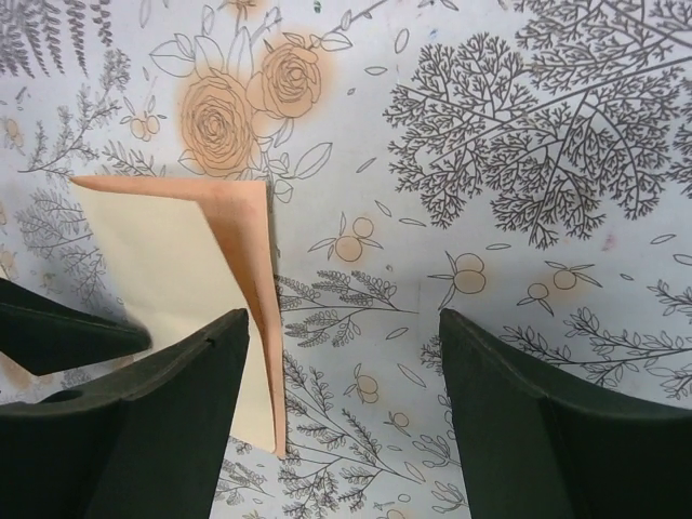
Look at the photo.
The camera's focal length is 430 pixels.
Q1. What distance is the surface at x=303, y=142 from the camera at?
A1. 6 inches.

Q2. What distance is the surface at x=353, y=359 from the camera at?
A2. 7 inches.

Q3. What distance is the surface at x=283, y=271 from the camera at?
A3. 7 inches.

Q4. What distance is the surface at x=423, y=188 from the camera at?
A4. 6 inches.

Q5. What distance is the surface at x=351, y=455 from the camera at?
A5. 8 inches.

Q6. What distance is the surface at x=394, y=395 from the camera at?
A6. 7 inches.

